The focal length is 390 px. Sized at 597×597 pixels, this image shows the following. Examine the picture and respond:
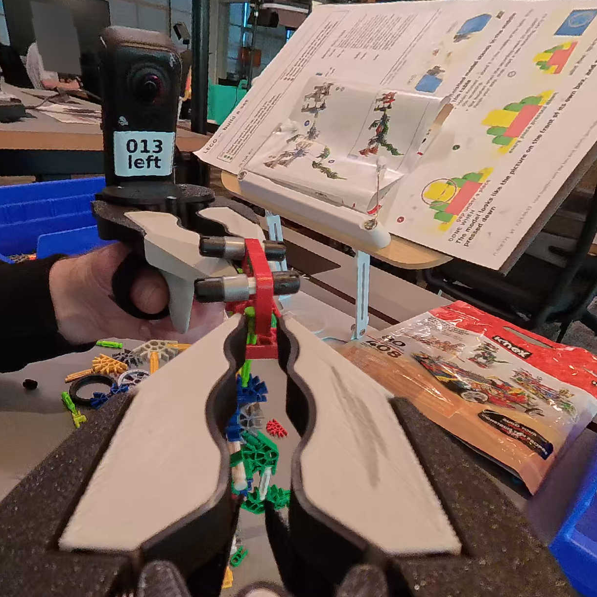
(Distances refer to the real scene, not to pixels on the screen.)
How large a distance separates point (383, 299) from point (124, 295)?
518mm

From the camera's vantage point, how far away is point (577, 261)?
1281 millimetres

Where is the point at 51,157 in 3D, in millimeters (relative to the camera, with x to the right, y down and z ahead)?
(-530, -294, 858)

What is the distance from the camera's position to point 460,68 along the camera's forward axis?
1.518 ft

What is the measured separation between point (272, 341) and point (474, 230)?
277mm

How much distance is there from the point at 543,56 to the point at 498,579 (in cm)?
49.0

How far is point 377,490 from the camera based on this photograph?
0.069 metres

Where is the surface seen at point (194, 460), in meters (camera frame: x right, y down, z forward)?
(-0.021, 0.032, 0.072)

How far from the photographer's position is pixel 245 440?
19.7 centimetres

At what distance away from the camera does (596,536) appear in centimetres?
30.4

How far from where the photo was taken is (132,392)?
3.66 inches

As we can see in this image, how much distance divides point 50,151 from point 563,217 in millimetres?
1419

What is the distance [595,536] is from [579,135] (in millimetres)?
321

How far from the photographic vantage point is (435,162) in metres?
0.415

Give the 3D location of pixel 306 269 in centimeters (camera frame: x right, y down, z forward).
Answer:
(1.2, -4.7, 75.1)

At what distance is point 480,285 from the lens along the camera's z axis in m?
1.531

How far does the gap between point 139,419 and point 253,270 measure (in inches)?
3.08

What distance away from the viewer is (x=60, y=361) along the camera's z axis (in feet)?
1.321
